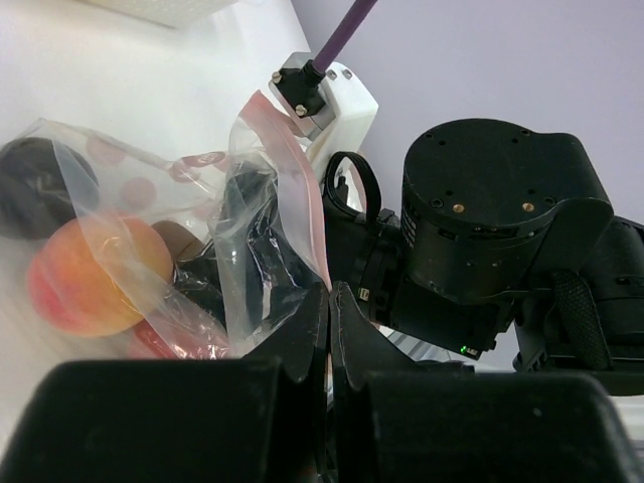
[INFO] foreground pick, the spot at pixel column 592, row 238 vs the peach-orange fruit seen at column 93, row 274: the spot at pixel column 592, row 238
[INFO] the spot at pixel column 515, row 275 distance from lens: 15.2 centimeters
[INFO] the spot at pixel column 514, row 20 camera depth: 55.2 centimeters
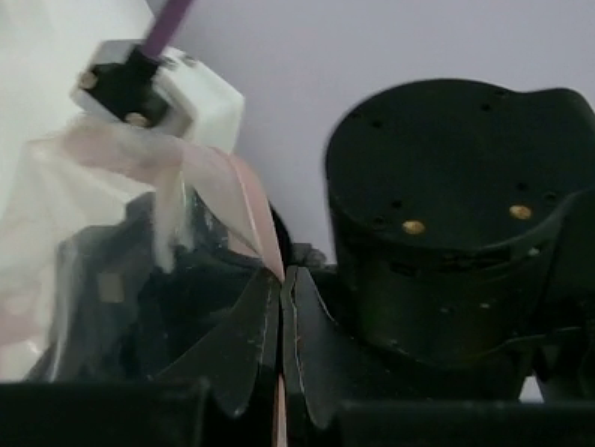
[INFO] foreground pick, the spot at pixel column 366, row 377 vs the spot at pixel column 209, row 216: the spot at pixel column 366, row 377
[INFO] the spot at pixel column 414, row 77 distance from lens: 63.2 centimeters
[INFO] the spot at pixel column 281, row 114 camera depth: 70.5 centimeters
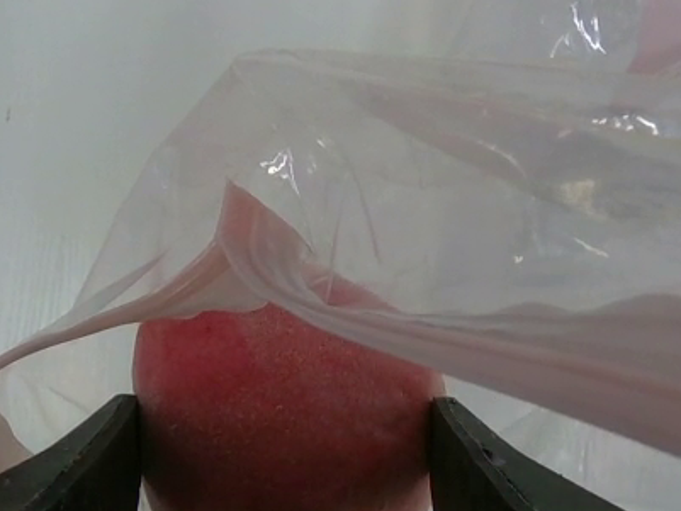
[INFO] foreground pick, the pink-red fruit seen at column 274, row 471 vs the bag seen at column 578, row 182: the pink-red fruit
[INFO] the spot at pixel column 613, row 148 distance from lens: 33.5 centimeters
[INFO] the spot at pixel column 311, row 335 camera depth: 13.6 centimeters
